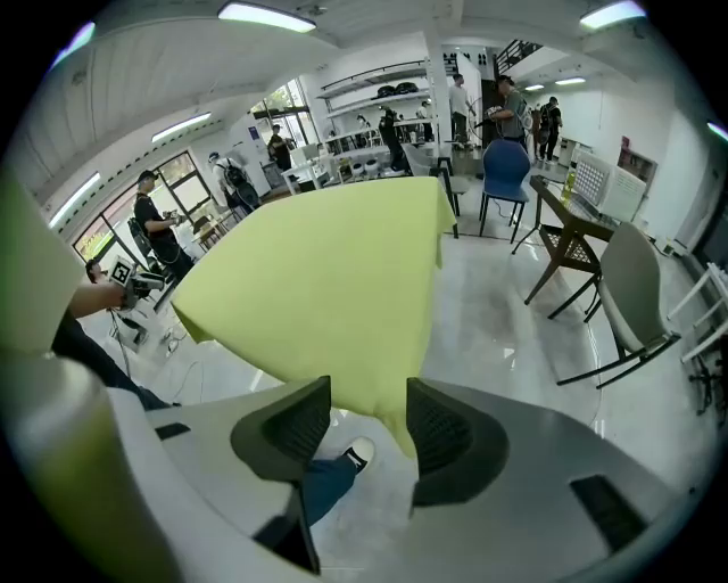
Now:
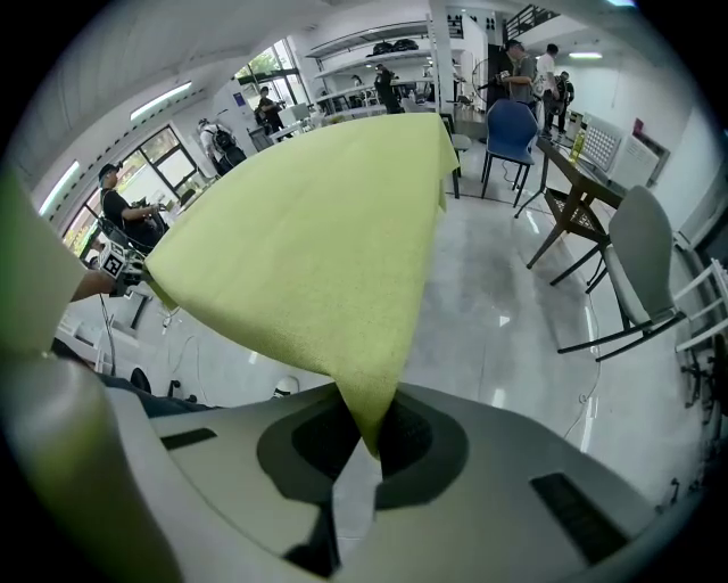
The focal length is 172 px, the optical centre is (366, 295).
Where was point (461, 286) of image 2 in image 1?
[461, 325]
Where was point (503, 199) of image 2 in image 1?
[500, 236]
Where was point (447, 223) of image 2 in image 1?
[447, 263]
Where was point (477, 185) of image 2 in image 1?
[475, 223]
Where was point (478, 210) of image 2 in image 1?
[476, 248]
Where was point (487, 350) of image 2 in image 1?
[487, 387]
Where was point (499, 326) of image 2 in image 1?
[500, 362]
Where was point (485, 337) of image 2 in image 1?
[484, 375]
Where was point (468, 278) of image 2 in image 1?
[467, 317]
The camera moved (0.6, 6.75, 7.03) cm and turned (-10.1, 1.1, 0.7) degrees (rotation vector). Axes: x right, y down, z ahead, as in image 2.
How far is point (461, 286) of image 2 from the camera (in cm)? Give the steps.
Match in image 1: (461, 325)
Lens distortion: small
Corrected for the turn = (461, 325) rotated by (10.1, -1.1, -0.7) degrees = (456, 293)
Parallax in y = 293 - 286 = 7 px, too small to triangulate
Estimated depth: about 108.5 cm
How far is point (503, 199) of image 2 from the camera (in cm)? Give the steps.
Match in image 1: (500, 236)
Lens distortion: too large to triangulate
Estimated depth: about 139.2 cm
